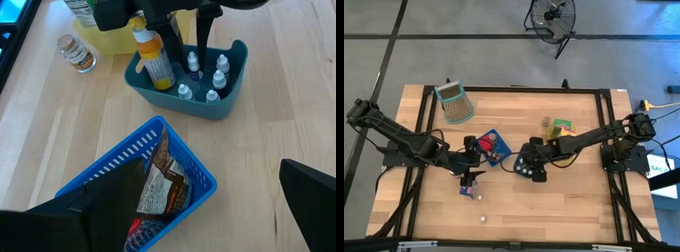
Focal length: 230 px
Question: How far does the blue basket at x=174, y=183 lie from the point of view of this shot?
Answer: 241 millimeters

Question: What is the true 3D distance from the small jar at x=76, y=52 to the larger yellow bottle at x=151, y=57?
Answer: 170 millimeters

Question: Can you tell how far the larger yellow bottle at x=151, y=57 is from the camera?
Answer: 304 millimeters

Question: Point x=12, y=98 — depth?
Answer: 464 millimeters

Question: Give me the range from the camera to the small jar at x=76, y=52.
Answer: 402 millimeters

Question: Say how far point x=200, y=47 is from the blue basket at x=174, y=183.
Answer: 161 millimeters

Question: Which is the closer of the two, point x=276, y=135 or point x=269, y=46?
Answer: point x=276, y=135

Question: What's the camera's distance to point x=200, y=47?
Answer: 271 millimeters

